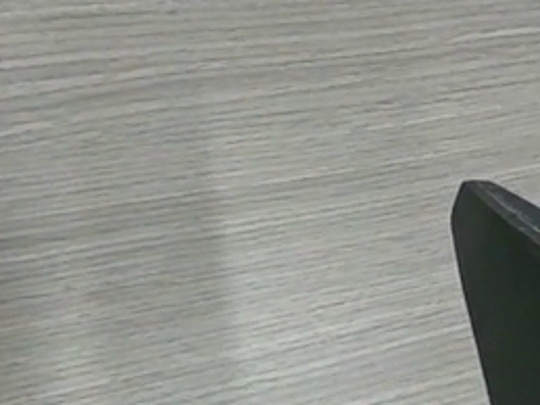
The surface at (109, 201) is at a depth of 25 centimetres.
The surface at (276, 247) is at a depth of 27 centimetres.
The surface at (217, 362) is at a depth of 26 centimetres.
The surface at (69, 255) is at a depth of 25 centimetres.
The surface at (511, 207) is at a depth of 13 centimetres.
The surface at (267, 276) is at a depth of 27 centimetres.
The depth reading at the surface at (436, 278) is 29 centimetres.
